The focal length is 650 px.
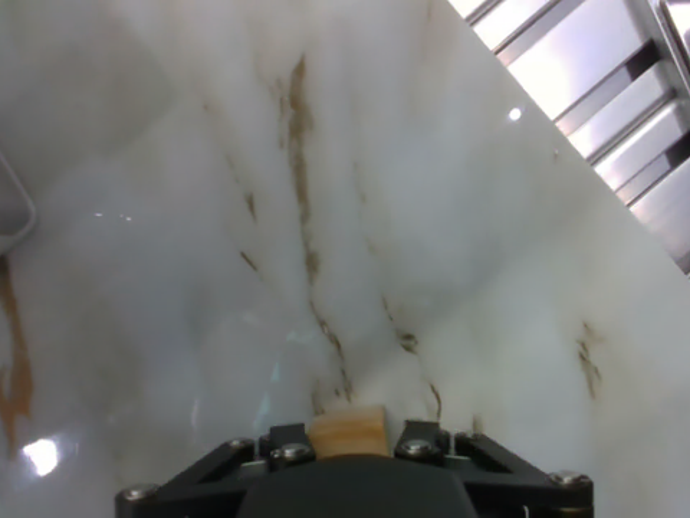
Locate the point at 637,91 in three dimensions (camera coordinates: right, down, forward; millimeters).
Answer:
(124, -71, 271)

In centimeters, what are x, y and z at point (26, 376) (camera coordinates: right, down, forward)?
(-13.6, 5.0, 28.3)

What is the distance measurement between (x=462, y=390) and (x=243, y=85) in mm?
159

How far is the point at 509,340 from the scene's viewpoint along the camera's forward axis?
10.70 inches

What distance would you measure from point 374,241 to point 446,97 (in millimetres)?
68

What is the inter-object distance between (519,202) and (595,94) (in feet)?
0.18

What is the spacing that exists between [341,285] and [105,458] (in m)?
0.12

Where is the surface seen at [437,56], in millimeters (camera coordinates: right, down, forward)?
(39, -85, 272)

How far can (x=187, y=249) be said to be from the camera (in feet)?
0.92

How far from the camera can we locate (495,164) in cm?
27.2

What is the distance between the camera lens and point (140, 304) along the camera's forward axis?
28.0 cm

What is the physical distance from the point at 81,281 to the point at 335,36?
150 millimetres

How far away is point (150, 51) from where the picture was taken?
279mm

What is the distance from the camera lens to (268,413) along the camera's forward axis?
0.911ft

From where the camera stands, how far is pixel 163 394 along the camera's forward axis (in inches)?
11.03

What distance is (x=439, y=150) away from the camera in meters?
0.27

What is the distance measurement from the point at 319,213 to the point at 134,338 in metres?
0.10

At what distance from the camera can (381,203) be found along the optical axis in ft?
0.90
